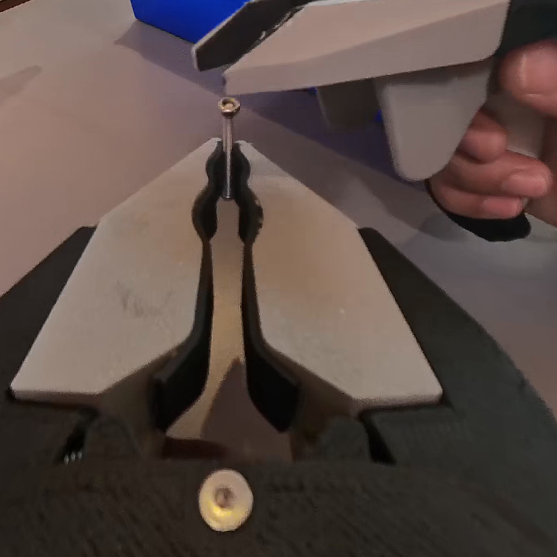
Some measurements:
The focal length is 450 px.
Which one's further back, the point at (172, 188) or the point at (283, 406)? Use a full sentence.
Of the point at (172, 188) and the point at (283, 406), the camera is farther from the point at (172, 188).
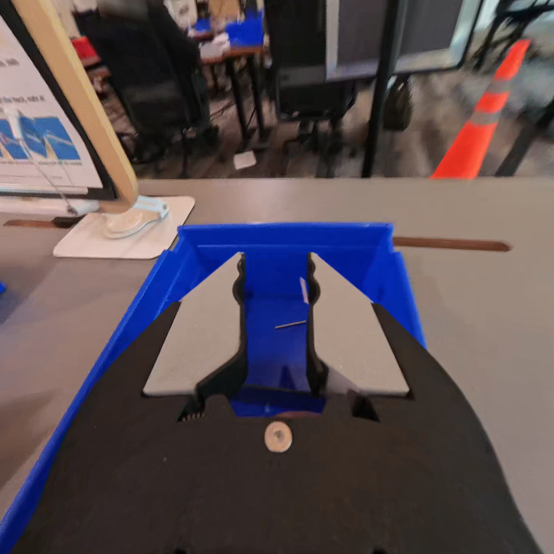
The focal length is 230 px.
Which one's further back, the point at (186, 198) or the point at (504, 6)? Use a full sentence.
Of the point at (186, 198) and the point at (504, 6), the camera is farther from the point at (504, 6).
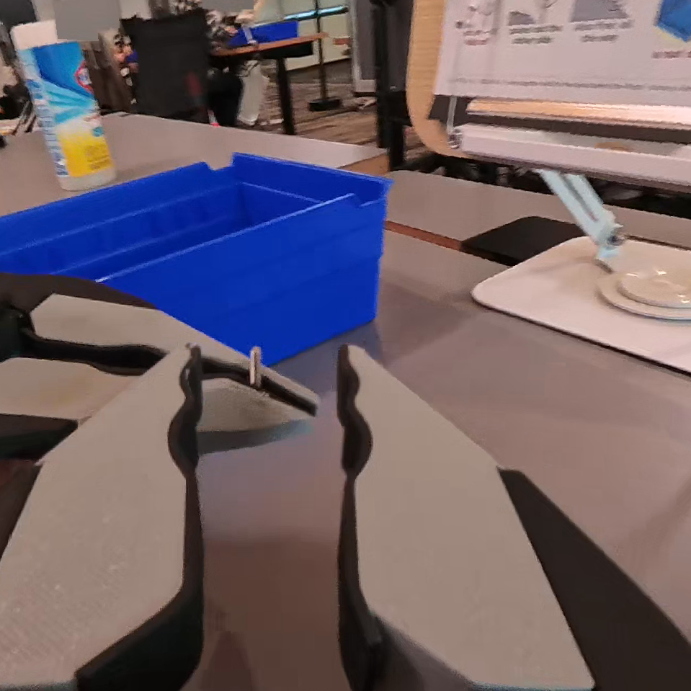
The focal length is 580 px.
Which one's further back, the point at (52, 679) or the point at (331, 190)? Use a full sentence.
Of the point at (52, 679) and the point at (331, 190), the camera is farther from the point at (331, 190).
